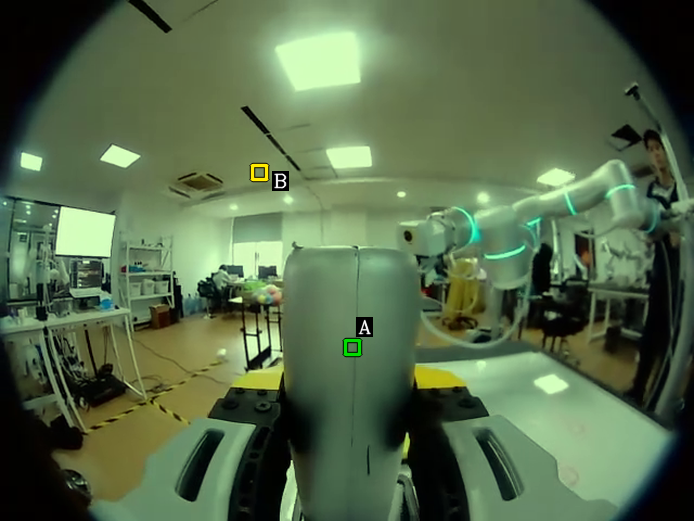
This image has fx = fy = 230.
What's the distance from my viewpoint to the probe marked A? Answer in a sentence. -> Measured from the camera, the probe marked A is 0.07 m away.
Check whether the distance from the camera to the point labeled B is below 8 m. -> Yes.
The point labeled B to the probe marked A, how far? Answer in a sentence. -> The segment joining the point labeled B and the probe marked A has a length of 3.91 m.
